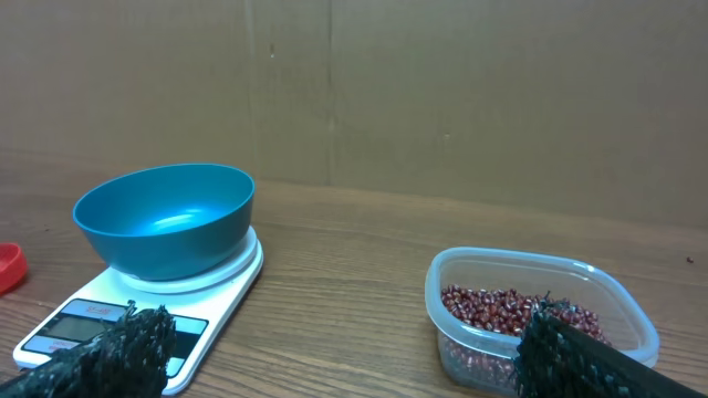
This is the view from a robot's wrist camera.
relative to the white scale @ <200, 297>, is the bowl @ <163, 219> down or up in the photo Up
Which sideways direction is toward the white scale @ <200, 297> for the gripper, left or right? Left
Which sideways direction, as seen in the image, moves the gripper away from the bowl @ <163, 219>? Right
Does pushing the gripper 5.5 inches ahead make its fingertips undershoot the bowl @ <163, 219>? Yes
